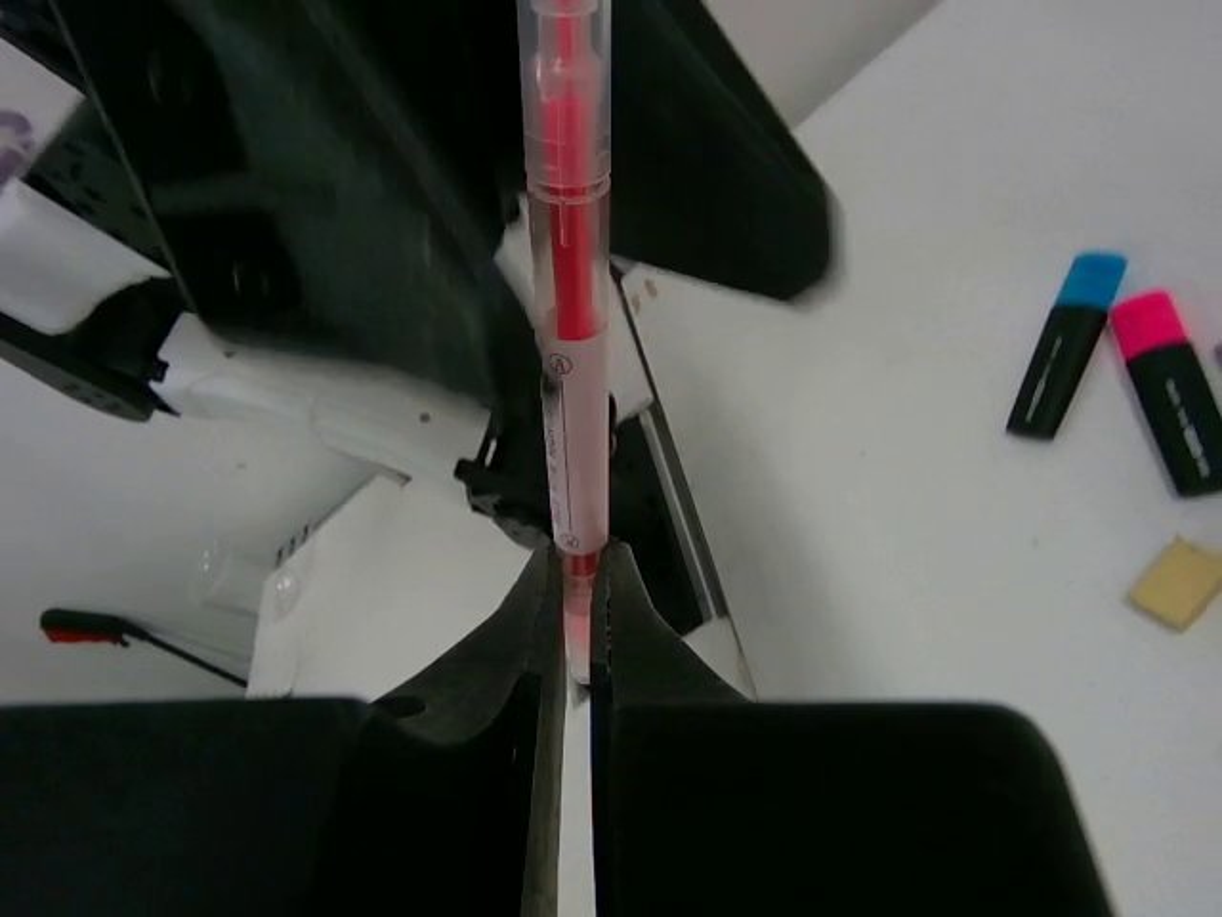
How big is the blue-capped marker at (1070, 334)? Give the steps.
Real span: about 10.6 cm
Edges: (1025, 434), (1108, 252)
Span in the image = sqrt((1108 - 1025)^2 + (434 - 252)^2) = 200 px
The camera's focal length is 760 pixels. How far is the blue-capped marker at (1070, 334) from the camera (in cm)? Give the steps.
Distance = focal length * real span / span in the image = 760 * 10.6 / 200 = 40.3 cm
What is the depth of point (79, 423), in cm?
80.6
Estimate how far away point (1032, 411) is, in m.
0.375
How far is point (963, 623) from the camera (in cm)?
36.4
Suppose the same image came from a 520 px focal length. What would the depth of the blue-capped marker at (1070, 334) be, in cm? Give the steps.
Distance = focal length * real span / span in the image = 520 * 10.6 / 200 = 27.6 cm
